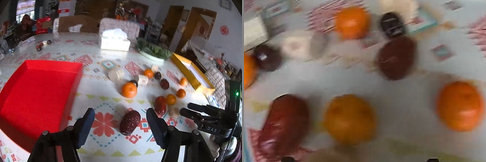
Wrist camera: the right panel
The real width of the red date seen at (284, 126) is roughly 31 mm.
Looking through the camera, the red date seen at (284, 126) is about 162 mm away.
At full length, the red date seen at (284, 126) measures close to 47 mm.
